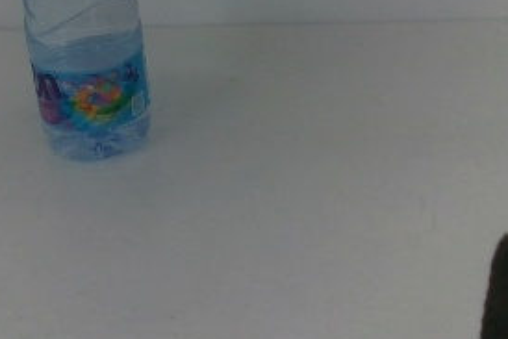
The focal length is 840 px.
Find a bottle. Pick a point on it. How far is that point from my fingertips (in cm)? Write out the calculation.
Where the fingertips would meet: at (225, 304), depth ≈ 11.9 cm
Bottle: at (84, 36), depth ≈ 45.1 cm
Ahead = object depth - fingertip depth = 45.1 - 11.9 = 33.2 cm
Right of the fingertips ≈ -5.5 cm
Down from the fingertips ≈ -5.5 cm
Total distance = √(ahead² + right² + down²) = √(33.2² + (-5.5)² + (-5.5)²) = 34.1 cm
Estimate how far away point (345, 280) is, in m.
0.380
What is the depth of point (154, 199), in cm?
44.8
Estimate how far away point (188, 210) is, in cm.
43.7
